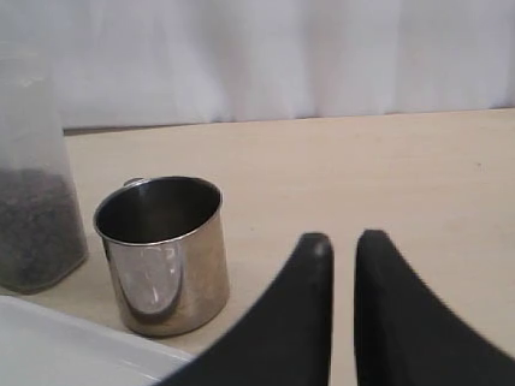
Question: Which half of the frame is the better place to drop a tool that must not touch the container at (3, 144), right or left?
Answer: right

Question: If this image were displayed normally, would the container at (3, 144) show up on the right or left half?
Answer: left

